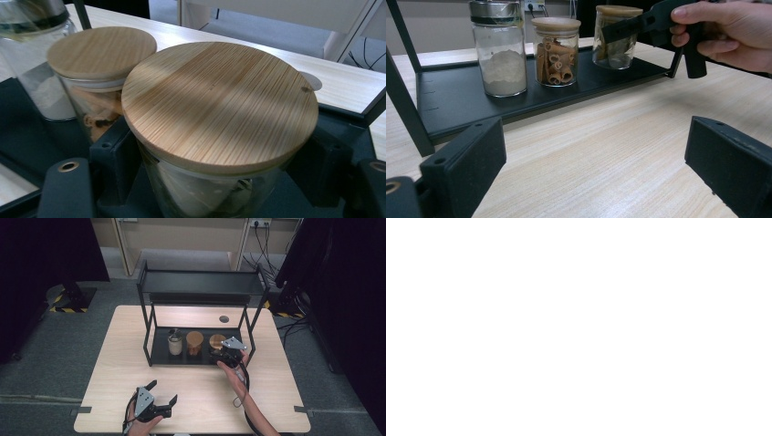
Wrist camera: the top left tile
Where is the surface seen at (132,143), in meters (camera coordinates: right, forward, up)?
(-0.025, 0.082, -0.014)

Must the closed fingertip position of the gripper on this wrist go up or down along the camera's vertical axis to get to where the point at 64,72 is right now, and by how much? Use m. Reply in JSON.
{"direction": "up", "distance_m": 0.032}

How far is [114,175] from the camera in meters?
0.071

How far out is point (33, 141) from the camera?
22.4cm

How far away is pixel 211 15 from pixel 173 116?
109.63 inches

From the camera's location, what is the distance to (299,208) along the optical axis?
0.187 m

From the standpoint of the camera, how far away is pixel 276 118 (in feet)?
0.228

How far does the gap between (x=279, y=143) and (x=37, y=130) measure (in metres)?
0.274

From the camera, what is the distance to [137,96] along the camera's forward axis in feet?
0.249

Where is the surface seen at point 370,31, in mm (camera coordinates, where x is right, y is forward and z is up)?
(1287, 1429, 558)

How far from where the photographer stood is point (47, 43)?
0.622ft

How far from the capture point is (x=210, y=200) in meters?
0.071

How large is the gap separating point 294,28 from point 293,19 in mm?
959

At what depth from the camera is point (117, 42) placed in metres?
0.173

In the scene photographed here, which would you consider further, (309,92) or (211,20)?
(211,20)

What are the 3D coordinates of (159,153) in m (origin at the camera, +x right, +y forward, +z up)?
(-0.011, 0.063, -0.014)

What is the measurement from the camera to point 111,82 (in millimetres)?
145

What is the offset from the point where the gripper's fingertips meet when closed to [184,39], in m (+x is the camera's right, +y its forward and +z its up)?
(-0.028, 0.340, 0.166)

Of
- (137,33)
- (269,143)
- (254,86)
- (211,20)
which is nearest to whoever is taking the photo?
(269,143)

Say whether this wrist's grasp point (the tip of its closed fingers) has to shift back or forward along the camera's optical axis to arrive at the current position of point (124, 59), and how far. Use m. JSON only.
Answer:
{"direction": "forward", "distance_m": 0.042}

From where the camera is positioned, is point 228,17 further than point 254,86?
Yes

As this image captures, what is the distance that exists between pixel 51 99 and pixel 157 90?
0.690ft

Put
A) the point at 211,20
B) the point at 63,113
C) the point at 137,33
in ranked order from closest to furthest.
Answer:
the point at 137,33 → the point at 63,113 → the point at 211,20

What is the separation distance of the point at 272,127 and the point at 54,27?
0.217 metres

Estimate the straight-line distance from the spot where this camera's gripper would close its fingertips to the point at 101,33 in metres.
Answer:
0.139

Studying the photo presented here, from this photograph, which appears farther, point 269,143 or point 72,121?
point 72,121

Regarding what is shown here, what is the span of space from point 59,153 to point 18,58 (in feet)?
0.339
